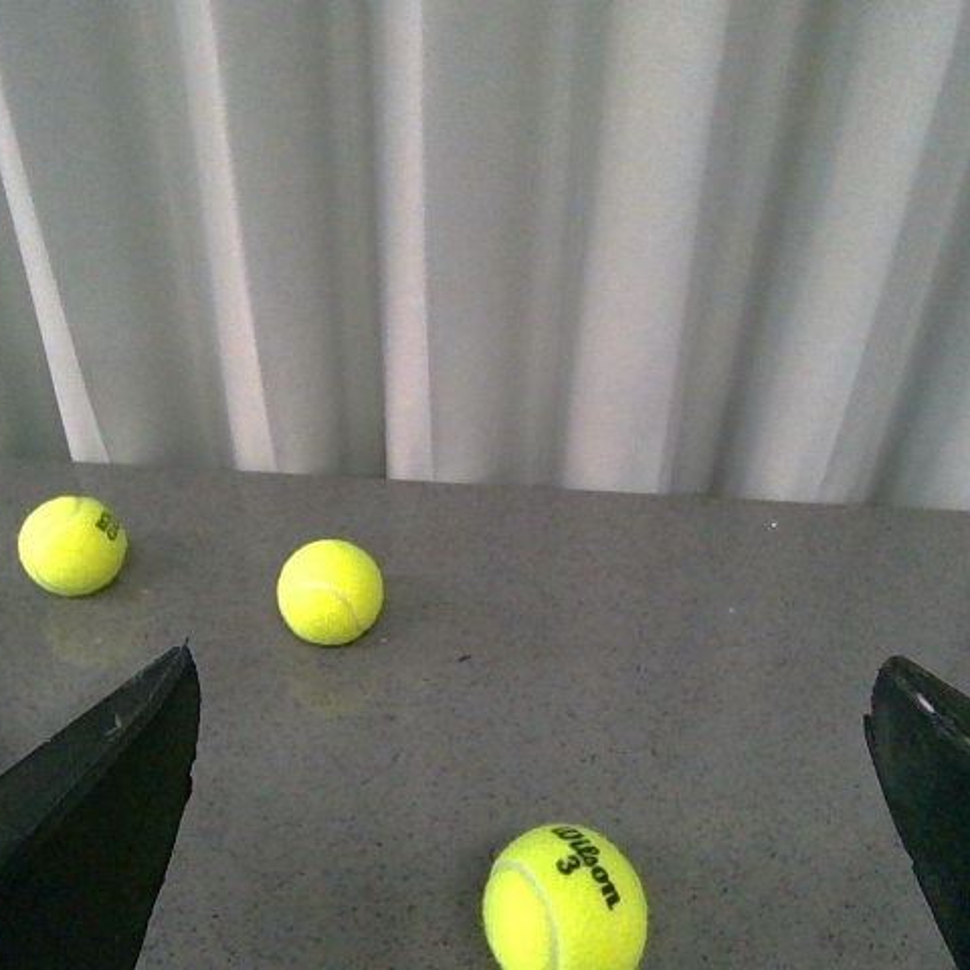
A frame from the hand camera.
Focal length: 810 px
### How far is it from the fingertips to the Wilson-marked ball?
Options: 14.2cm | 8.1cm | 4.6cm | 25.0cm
25.0cm

